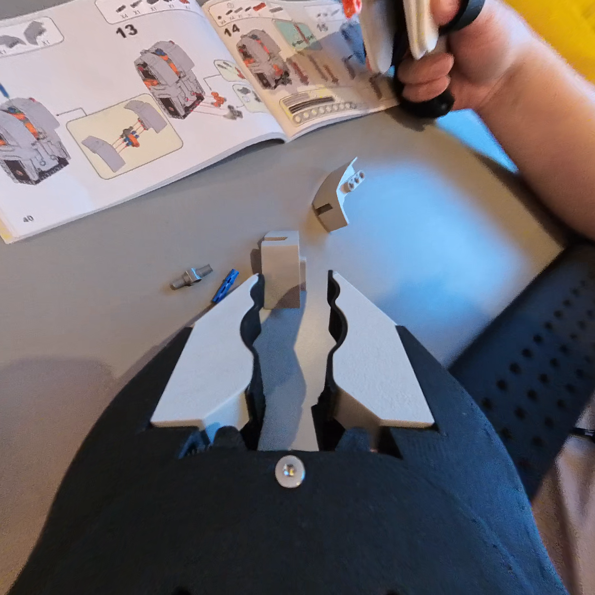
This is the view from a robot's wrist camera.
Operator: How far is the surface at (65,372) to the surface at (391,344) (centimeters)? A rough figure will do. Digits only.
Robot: 15
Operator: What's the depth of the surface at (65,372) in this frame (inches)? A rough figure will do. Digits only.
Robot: 5
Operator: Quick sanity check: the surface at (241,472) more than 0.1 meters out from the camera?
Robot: no
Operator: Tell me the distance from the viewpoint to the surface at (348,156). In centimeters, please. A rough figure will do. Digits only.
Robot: 22
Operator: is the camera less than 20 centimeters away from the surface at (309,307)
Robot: yes
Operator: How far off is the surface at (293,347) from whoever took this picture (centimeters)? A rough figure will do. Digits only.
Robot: 16
